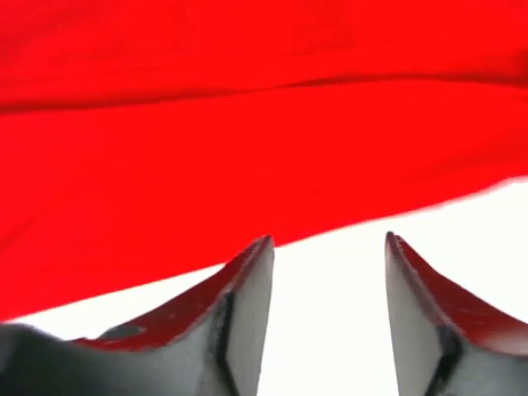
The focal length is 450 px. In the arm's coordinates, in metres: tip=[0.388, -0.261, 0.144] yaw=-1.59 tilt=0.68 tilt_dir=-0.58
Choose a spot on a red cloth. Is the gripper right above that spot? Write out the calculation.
Red cloth: pixel (192, 83)
Going straight down, the gripper lands at: (245, 158)
Offset right in the image ≈ -0.025 m
Offset up in the image ≈ 0.044 m
Image right, in the arm's axes = (cos(yaw), sin(yaw)) = (cos(-1.59), sin(-1.59)) = (-0.019, -1.000)
Image up, in the arm's axes = (-sin(yaw), cos(yaw)) = (1.000, -0.019)
Move = offset right × image right + offset up × image up = -0.025 × (-0.019, -1.000) + 0.044 × (1.000, -0.019) = (0.044, 0.024) m
New position = tip + move = (0.388, -0.261) + (0.044, 0.024) = (0.432, -0.237) m
Length of the move = √(0.044² + 0.024²) = 0.050 m
Lined up (within 0.02 m)? 0.050 ≥ 0.02, so no
